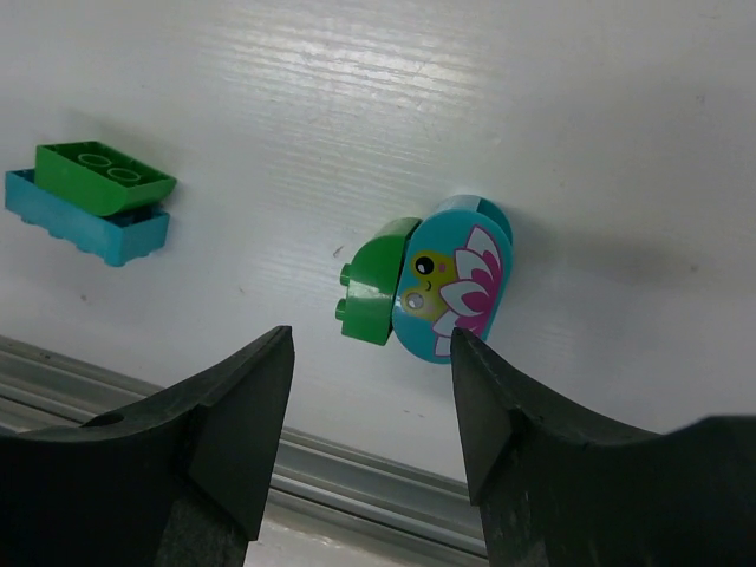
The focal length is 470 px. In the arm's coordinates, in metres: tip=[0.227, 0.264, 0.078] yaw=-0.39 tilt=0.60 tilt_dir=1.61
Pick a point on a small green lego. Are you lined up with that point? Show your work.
Small green lego: pixel (378, 285)
Going straight down, the gripper lands at: (397, 302)
Gap right in the image ≈ -0.007 m
Gap up in the image ≈ 0.007 m
Image right, in the arm's axes = (cos(yaw), sin(yaw)) = (cos(-0.39), sin(-0.39)) = (0.925, -0.380)
Image up, in the arm's axes = (-sin(yaw), cos(yaw)) = (0.380, 0.925)
Move = gap right × image right + gap up × image up = -0.007 × (0.925, -0.380) + 0.007 × (0.380, 0.925) = (-0.004, 0.009) m
Target = tip + move = (0.227, 0.264) + (-0.004, 0.009) = (0.223, 0.273) m
Length of the move = √((-0.004)² + 0.009²) = 0.010 m
Lined up (within 0.02 m)? 0.010 < 0.02, so yes
